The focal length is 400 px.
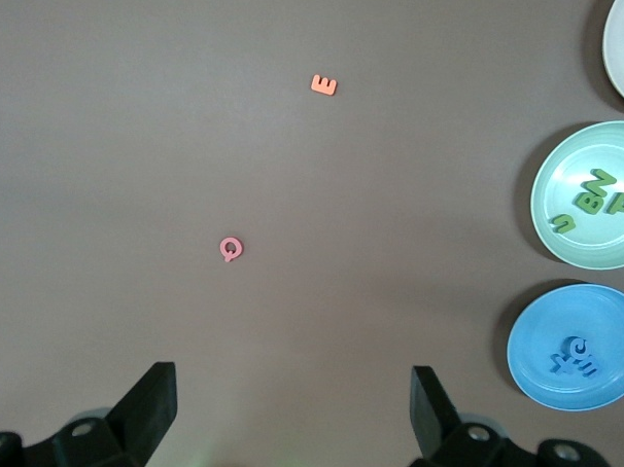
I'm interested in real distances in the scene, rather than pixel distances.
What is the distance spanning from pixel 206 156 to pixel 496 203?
1.380ft

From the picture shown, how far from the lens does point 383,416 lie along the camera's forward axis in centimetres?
63.5

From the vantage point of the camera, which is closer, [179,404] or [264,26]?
[264,26]

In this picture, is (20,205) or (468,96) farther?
(20,205)

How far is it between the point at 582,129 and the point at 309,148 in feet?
1.21

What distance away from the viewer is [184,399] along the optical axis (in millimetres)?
664

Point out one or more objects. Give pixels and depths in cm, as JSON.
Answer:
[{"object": "blue plate", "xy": [538, 327], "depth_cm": 57.5}, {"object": "green plate", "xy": [552, 203], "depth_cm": 54.2}]

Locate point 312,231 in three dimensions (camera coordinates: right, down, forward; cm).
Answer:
(0.1, -0.2, 58.9)

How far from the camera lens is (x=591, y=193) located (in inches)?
20.97

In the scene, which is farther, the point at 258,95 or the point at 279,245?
the point at 279,245

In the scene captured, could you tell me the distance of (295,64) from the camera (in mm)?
547

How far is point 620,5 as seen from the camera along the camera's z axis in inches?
19.05

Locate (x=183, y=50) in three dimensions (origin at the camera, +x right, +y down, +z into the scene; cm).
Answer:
(-17.9, -25.6, 55.8)

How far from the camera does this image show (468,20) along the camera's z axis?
515mm

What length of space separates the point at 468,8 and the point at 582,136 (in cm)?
22.4

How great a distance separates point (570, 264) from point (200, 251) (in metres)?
0.54

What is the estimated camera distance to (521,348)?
1.904 ft

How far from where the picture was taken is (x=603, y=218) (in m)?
0.54
